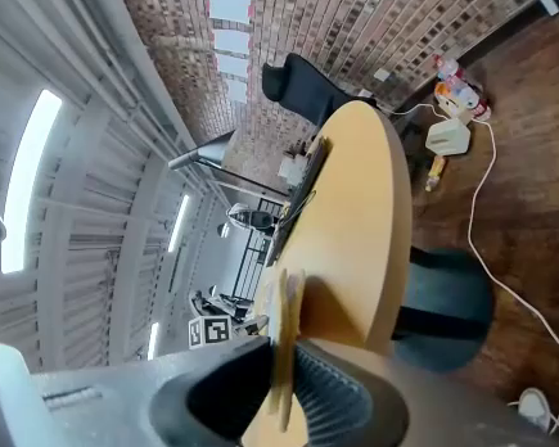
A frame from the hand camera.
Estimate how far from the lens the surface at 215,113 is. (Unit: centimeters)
229.9 cm.
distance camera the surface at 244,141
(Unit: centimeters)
287.0 cm.
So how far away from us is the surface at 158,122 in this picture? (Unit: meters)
2.331 m.
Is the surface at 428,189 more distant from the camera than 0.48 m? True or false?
True.
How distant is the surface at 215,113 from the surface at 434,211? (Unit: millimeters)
2569 mm.
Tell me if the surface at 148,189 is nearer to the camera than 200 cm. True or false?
False.
